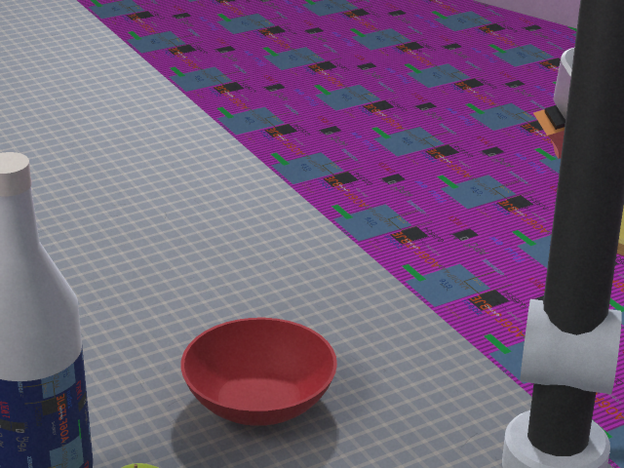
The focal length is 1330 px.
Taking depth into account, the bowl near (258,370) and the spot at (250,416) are 0.10 meters apart.
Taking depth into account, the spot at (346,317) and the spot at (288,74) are 2.37 meters apart.
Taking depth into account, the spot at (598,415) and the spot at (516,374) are 0.17 meters apart.
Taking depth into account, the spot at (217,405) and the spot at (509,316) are 1.60 meters apart.
